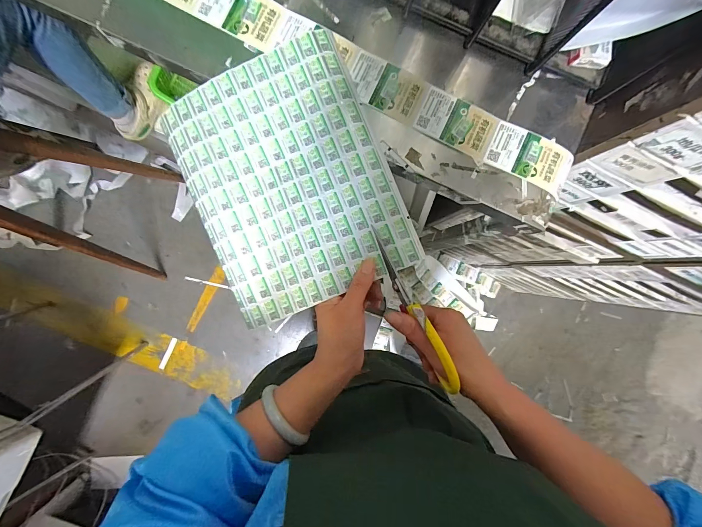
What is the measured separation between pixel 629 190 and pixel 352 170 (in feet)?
1.142

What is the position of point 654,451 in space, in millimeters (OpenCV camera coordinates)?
(1415, 877, 1411)

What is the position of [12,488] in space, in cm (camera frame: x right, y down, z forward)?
(-84.6, 56.2, 75.6)

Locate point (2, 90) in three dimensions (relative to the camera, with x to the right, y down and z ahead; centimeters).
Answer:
(-124.6, -61.8, 108.1)

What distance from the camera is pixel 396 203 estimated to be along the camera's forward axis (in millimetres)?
346

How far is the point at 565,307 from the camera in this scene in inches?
54.60

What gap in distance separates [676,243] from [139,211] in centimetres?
152.4

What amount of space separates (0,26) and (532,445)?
0.998 meters

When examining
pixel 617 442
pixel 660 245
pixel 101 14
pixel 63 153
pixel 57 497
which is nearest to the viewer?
pixel 101 14

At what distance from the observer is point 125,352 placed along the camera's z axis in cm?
119.2

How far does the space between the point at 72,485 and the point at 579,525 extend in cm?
159.0

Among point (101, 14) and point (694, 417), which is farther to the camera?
point (694, 417)

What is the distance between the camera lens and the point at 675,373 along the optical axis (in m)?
1.419

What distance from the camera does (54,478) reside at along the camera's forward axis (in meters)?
1.048

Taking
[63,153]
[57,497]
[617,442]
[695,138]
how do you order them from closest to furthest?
[695,138], [63,153], [57,497], [617,442]

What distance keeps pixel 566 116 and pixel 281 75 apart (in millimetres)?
344

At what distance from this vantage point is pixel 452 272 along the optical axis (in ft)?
3.952

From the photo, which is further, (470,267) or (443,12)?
(470,267)

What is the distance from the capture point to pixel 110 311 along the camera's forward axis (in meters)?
1.346

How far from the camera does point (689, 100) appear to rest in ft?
0.826

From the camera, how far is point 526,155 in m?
0.355

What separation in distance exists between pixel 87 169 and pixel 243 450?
1.401 metres
